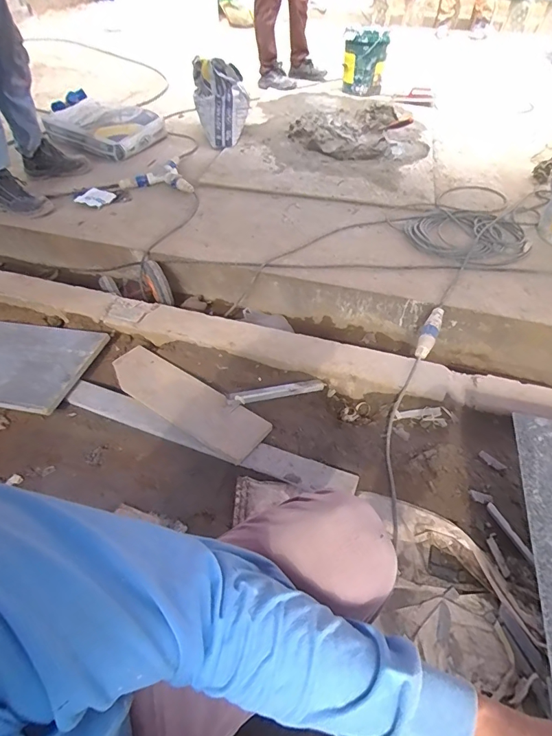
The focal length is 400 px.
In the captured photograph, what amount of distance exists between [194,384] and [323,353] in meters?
0.385

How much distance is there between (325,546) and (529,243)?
163.4 centimetres

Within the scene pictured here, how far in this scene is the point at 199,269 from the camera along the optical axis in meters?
1.584

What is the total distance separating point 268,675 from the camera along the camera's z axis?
0.287m

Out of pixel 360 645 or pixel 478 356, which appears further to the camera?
pixel 478 356

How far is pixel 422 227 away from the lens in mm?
1604

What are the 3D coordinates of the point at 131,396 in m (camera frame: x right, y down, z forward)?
(-0.392, 0.076, 1.087)

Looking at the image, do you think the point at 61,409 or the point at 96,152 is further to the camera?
the point at 96,152

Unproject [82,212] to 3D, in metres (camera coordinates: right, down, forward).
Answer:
(-0.881, -0.713, 1.847)

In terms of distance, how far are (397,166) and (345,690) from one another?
2.183 meters

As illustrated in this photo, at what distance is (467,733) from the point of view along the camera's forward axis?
267mm

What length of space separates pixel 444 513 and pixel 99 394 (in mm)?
934

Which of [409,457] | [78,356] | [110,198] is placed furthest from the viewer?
[110,198]

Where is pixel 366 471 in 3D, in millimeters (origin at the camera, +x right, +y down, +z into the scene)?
(216, 245, 925)

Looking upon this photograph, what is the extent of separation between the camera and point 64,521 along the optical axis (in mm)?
196

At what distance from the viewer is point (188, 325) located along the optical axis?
1.250 metres

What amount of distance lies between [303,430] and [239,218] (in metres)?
1.070

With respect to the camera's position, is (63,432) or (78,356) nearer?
(63,432)

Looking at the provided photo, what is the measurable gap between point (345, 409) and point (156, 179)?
1.534 meters

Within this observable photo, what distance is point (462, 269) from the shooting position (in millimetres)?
1431

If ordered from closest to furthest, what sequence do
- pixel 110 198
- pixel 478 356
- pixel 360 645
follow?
pixel 360 645 < pixel 478 356 < pixel 110 198

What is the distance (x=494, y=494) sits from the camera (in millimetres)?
878

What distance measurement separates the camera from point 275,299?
60.82 inches
